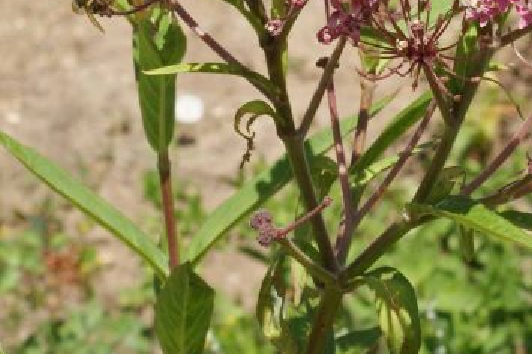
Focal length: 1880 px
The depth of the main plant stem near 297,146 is 0.567 m.
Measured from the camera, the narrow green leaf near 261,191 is 0.622 m away.
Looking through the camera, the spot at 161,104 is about 0.628 m away.
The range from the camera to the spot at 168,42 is 0.609 m.
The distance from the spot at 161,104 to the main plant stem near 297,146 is 0.078 m.
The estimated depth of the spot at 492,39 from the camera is 0.542 m.
